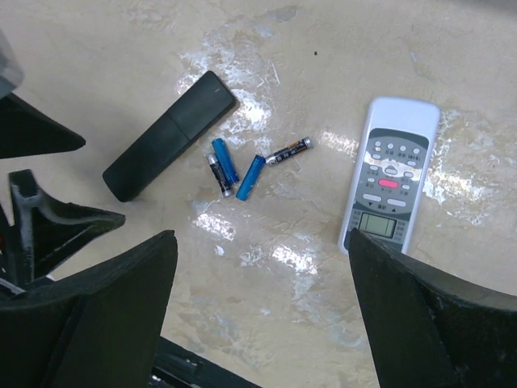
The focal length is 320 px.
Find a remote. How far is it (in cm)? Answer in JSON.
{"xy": [397, 141], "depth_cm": 24.7}
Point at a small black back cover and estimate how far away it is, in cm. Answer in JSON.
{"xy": [208, 100], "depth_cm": 28.4}
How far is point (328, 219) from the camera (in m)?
0.278
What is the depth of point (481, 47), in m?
0.246
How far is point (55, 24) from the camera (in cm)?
32.9
